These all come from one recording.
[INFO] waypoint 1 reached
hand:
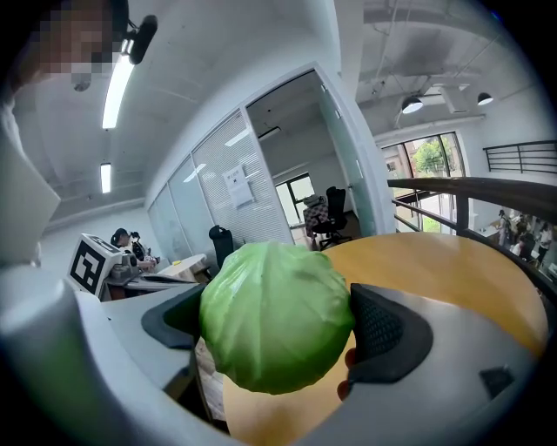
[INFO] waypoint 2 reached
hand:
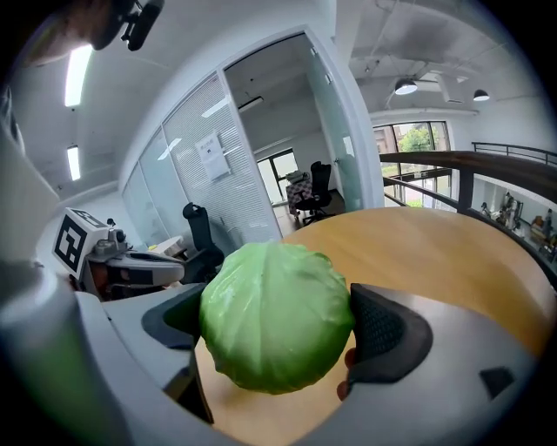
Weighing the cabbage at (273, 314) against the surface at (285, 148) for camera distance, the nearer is the cabbage at (273, 314).
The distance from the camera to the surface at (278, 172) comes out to 4.51 meters.
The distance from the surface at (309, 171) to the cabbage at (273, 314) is 4.48 meters.
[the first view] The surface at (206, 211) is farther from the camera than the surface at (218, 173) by 0.27 meters.
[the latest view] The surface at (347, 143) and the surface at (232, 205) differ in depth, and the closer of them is the surface at (347, 143).
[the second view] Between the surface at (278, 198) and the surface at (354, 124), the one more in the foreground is the surface at (354, 124).
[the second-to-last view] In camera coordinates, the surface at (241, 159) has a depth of 1.46 meters.
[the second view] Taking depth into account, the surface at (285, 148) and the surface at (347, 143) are 3.39 meters apart.
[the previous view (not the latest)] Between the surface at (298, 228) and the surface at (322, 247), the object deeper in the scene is the surface at (298, 228).
